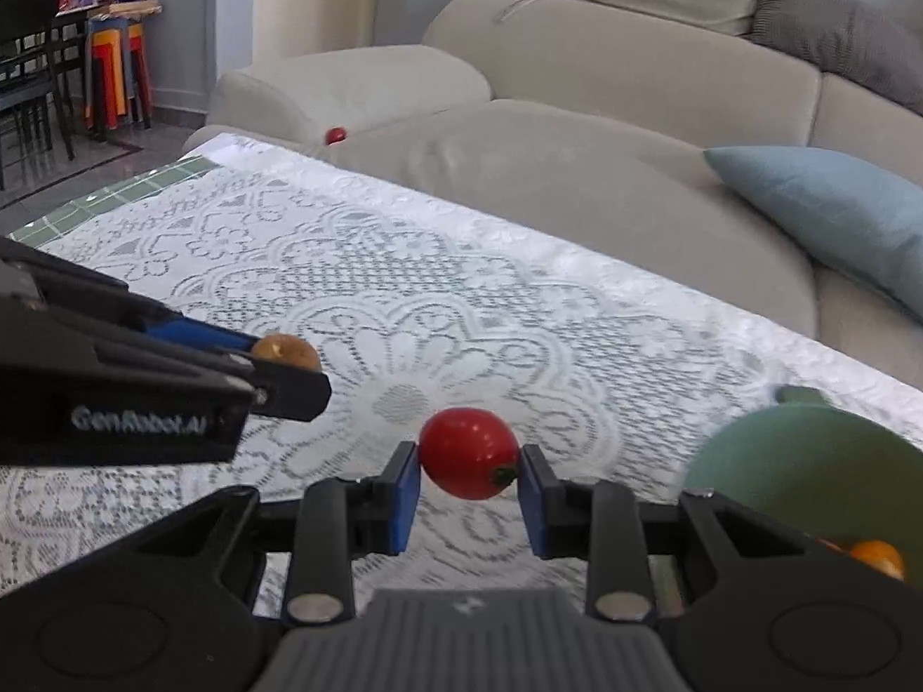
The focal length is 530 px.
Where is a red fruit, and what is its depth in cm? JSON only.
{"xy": [468, 453], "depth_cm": 13.8}
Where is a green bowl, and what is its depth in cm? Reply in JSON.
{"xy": [827, 471], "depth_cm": 22.0}
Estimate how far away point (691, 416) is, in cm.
32.8
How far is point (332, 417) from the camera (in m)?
0.30
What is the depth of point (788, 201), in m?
0.58
